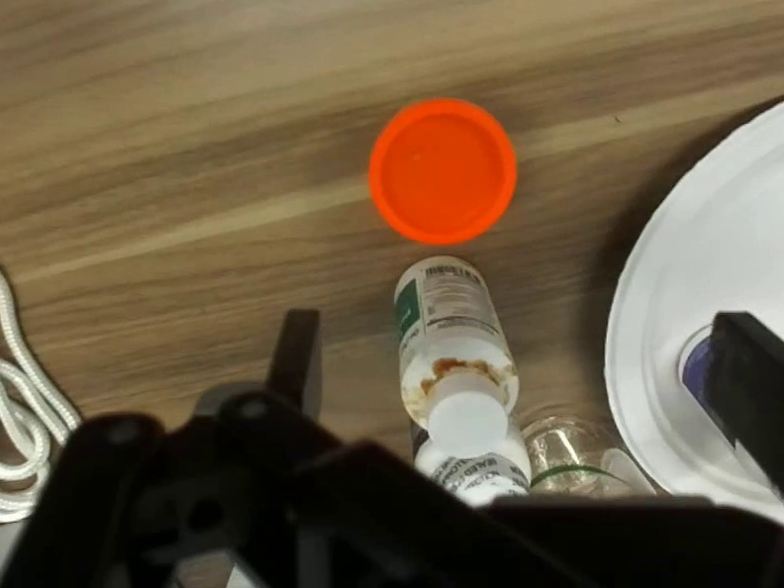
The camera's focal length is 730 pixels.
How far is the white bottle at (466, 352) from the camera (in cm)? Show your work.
Physical size ≈ 3.8 cm
Opposite edges: (399, 372), (505, 342)
Apparent size = √((505 − 399)² + (372 − 342)²) = 110 px
Depth = focal length × physical size ÷ apparent size = 730 × 3.8 ÷ 110 = 25.2 cm
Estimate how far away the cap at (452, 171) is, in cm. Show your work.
Physical size ≈ 5.0 cm
Opposite edges: (369, 171), (516, 171)
Apparent size = 516 − 369 = 147 px
Depth = focal length × physical size ÷ apparent size = 730 × 5.0 ÷ 147 = 24.8 cm
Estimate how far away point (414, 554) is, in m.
0.079
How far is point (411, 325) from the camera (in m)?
0.273
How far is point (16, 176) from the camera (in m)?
0.304
